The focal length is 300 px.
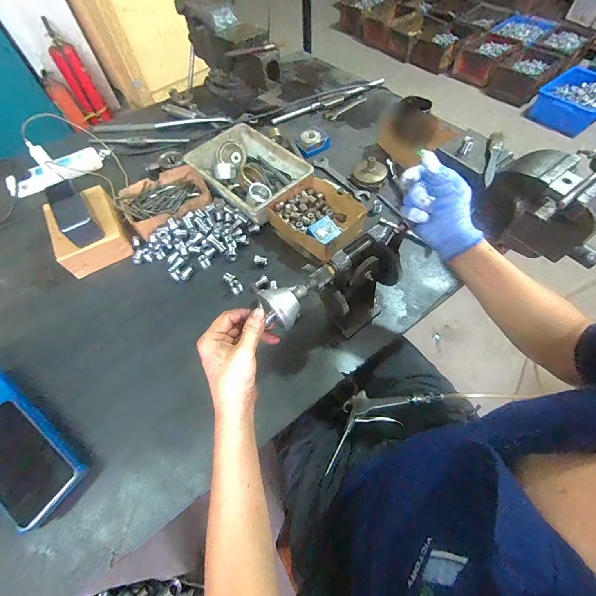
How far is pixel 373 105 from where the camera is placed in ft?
2.75

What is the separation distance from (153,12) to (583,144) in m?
2.58

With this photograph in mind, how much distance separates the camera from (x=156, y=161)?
0.72m

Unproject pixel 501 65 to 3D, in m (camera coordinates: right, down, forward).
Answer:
(1.308, -1.492, 1.927)

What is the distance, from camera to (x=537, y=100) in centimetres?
181.3

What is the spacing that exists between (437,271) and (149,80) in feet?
6.75

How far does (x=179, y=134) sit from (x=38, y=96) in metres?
1.57

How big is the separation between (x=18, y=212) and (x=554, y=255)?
3.660ft

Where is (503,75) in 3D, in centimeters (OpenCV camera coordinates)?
(132.1, -143.2, 193.5)

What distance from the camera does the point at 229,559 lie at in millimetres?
263

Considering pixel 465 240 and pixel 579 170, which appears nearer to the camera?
pixel 465 240

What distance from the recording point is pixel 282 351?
489mm

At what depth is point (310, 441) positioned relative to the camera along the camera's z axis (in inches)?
22.10

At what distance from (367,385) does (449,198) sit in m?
0.38

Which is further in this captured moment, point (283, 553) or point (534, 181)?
point (283, 553)

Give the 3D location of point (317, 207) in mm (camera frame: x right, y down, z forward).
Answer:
(41, -190, 631)

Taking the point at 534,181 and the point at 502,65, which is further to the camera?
the point at 502,65

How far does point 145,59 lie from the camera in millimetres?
1685

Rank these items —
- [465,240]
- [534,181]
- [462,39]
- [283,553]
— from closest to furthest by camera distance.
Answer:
1. [465,240]
2. [534,181]
3. [283,553]
4. [462,39]

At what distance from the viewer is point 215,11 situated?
32.08 inches

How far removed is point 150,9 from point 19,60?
29.07 inches

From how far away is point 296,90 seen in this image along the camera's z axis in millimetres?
917

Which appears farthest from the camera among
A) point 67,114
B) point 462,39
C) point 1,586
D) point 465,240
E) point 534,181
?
point 462,39
